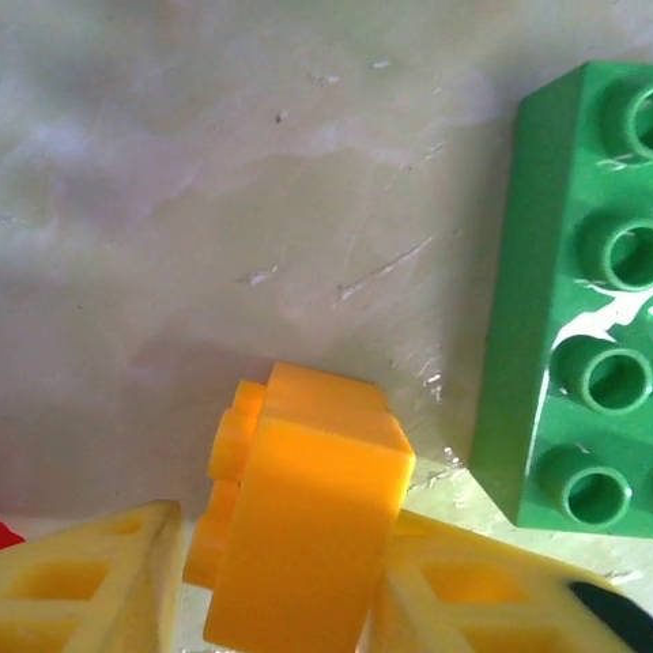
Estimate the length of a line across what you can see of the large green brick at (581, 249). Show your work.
Physical size ≈ 6.2 cm
Endpoints: (581, 65), (581, 531)
Apparent size = 531 - 65 = 466 px
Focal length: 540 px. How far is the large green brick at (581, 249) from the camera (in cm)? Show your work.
Depth = focal length · physical size / apparent size = 540 · 6.2 / 466 = 7.2 cm
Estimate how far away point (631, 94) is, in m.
0.066
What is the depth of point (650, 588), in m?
0.097
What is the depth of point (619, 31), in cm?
8.2
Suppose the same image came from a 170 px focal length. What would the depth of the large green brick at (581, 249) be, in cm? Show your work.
Depth = focal length · physical size / apparent size = 170 · 6.2 / 466 = 2.3 cm
